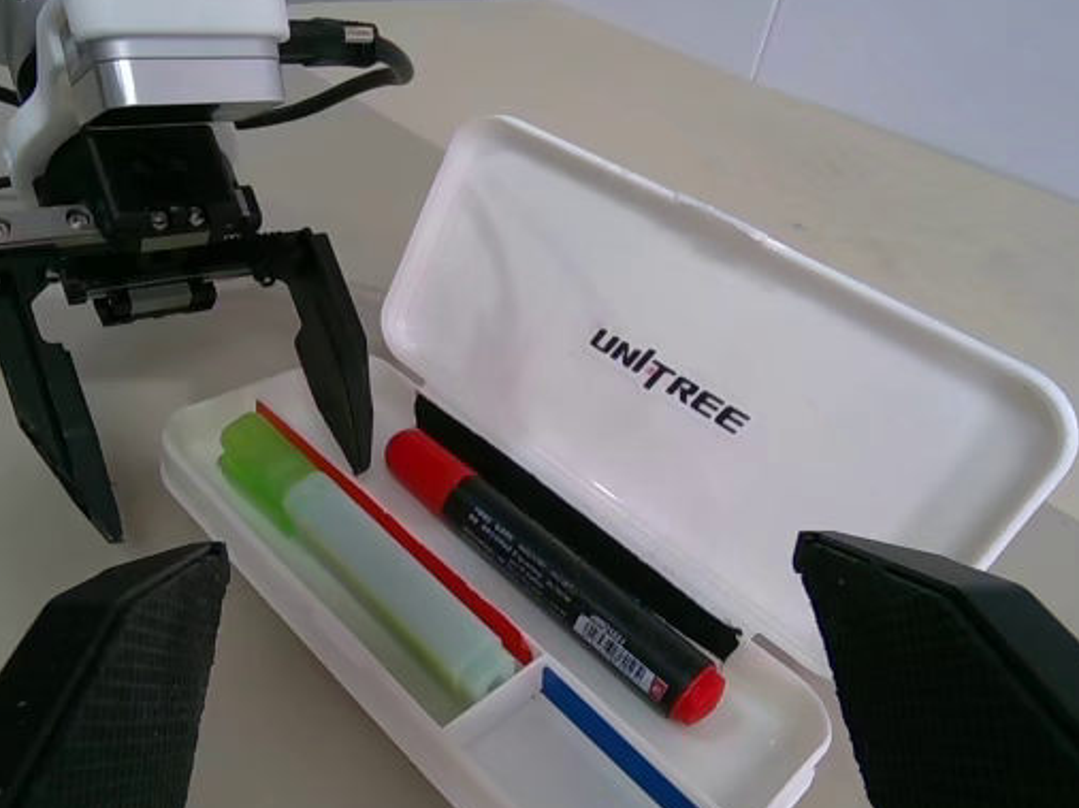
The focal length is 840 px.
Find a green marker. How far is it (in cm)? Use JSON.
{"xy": [306, 506], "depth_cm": 24.0}
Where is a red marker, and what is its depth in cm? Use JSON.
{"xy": [653, 657], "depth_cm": 21.1}
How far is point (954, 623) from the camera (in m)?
0.072
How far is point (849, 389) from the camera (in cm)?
19.8
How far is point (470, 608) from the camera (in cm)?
22.1
